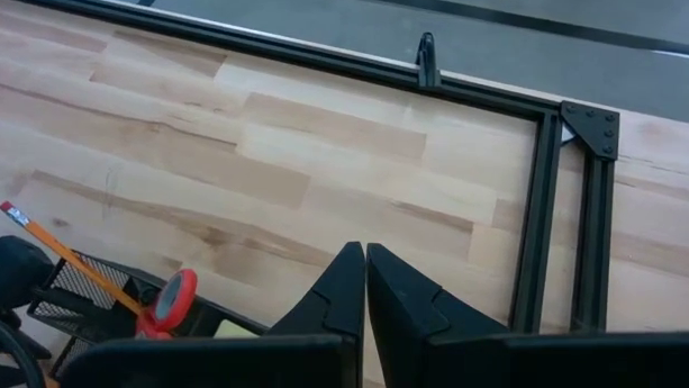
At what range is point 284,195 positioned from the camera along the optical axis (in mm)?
405

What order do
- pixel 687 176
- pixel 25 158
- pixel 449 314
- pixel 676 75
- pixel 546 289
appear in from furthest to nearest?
1. pixel 676 75
2. pixel 25 158
3. pixel 687 176
4. pixel 546 289
5. pixel 449 314

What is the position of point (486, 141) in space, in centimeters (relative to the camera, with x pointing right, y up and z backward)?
(16.3, 6.1, -42.5)

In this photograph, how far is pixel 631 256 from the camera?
369 mm

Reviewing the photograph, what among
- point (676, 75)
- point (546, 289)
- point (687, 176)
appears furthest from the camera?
point (676, 75)

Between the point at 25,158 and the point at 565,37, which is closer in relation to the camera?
the point at 25,158

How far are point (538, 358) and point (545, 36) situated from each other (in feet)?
6.711

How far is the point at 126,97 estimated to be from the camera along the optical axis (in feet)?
1.514

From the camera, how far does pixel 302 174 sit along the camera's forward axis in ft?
1.358

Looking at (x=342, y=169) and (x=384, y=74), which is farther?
(x=384, y=74)

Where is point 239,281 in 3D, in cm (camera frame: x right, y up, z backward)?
(-10.6, -8.9, -37.0)

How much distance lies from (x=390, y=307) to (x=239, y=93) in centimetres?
43.1

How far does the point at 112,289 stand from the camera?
289 millimetres

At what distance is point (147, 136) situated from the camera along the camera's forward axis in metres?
0.439

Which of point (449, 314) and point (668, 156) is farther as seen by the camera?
point (668, 156)

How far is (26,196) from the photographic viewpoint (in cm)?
41.2

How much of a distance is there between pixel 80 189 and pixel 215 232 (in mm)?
174

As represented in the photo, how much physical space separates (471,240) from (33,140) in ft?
1.748

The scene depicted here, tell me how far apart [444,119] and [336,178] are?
148 mm

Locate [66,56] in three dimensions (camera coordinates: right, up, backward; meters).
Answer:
(-0.381, 0.188, -0.491)

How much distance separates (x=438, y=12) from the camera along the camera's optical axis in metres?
1.775

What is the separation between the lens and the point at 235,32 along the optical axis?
0.480 metres

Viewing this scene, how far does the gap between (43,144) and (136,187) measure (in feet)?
0.474
